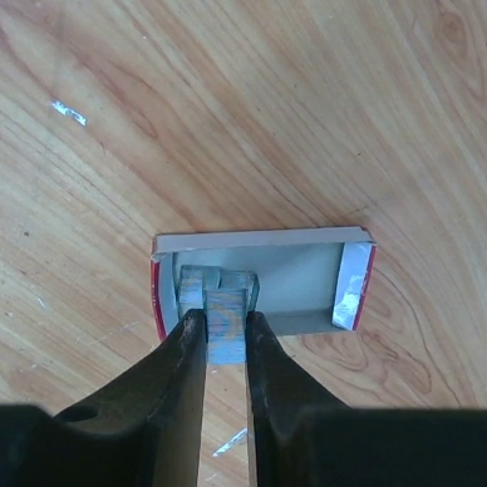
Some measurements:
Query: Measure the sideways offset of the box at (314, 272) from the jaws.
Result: 2.9 cm to the right
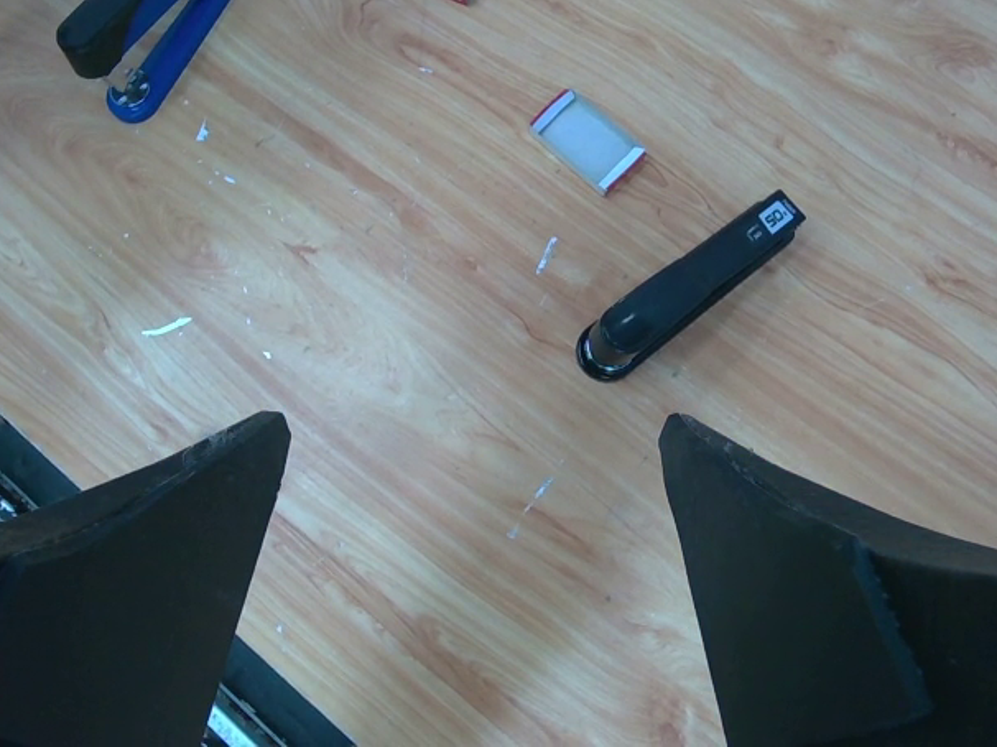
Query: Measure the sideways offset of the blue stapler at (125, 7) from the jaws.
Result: 22.6 cm to the left
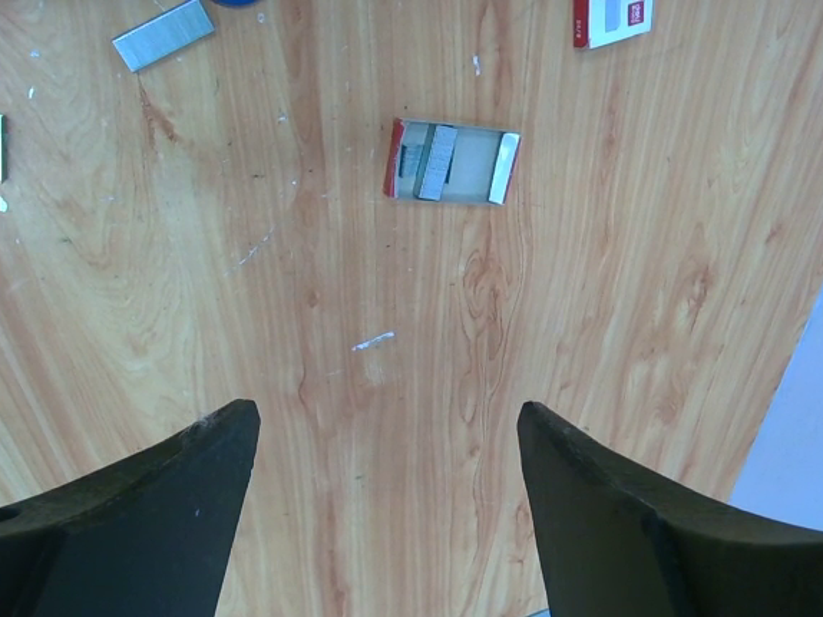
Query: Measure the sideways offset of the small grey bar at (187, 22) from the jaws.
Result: 7.9 cm to the left
